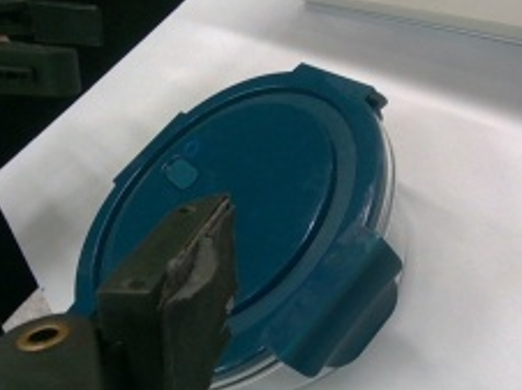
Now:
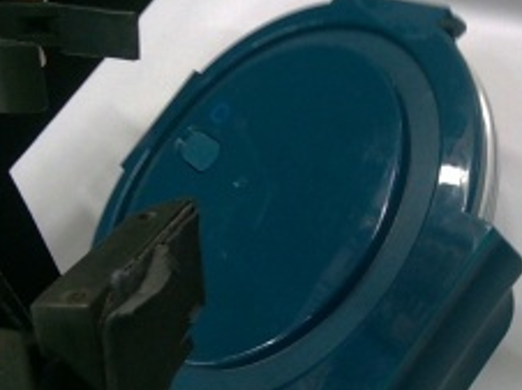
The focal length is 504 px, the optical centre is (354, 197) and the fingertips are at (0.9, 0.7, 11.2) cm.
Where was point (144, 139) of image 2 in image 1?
[135, 161]
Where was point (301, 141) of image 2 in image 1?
[258, 173]
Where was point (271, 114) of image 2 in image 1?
[239, 151]
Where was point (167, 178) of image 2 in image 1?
[153, 193]
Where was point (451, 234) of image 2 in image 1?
[351, 238]
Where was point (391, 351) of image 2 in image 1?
[306, 314]
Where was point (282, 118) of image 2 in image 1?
[247, 155]
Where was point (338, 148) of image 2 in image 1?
[284, 179]
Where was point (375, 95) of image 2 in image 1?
[313, 144]
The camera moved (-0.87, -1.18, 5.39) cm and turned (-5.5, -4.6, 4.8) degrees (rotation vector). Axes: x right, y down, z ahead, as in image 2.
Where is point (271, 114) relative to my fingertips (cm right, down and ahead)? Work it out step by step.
Match in image 1: (239, 151)
Lens distortion: small
Without the rotation = (239, 151) rotated by (5.5, 4.6, -4.8) degrees = (274, 111)
Shift in x = 274 - 271 = 3 px, too small to triangulate
Estimated depth ≈ 16.4 cm
Right of the camera = (x - centre x) * depth / focal length = (271 - 354) * 16.4 / 504 = -2.7 cm
Down from the camera = (y - centre y) * depth / focal length = (114 - 197) * 16.4 / 504 = -2.7 cm
From the fingertips = (right, down, depth) - fingertips = (-2.7, -2.7, 16.4) - (0.9, 0.7, 11.2) = (-3.6, -3.4, 5.2) cm
Between the fingers? no
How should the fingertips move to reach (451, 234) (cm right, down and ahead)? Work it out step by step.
Match in image 1: (351, 238)
Lens distortion: small
Without the rotation = (351, 238) rotated by (5.5, 4.6, -4.8) degrees = (393, 188)
Shift in x = 393 - 451 = -58 px
Pixels from centre = 393 - 354 = 39 px
Depth = (focal length * move right - pixels from centre * move ahead) / shift = (504 * (-0.87) - 39 * 5.39) / (-58) = (-438.48 - 210.21) / (-58) = -648.69 / (-58) = 11.2 cm
Right of the camera = (x - centre x) * depth / focal length = (451 - 354) * 11.2 / 504 = 2.2 cm
Down from the camera = (y - centre y) * depth / focal length = (234 - 197) * 11.2 / 504 = 0.8 cm
From the fingertips = (right, down, depth) - fingertips = (2.2, 0.8, 11.2) - (0.9, 0.7, 11.2) = (1.3, 0.1, 0.0) cm
Between the fingers? yes
